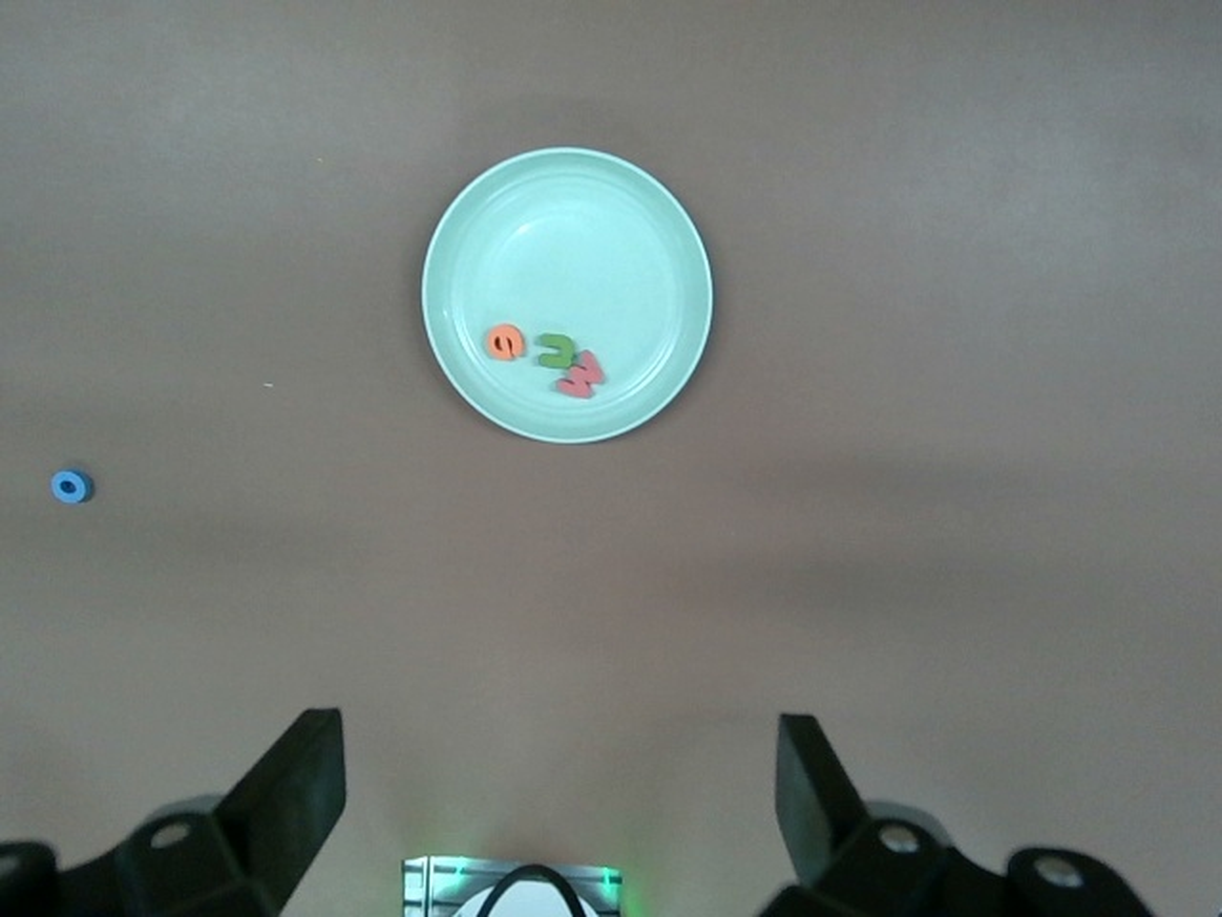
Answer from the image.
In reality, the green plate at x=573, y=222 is 200 millimeters wide.
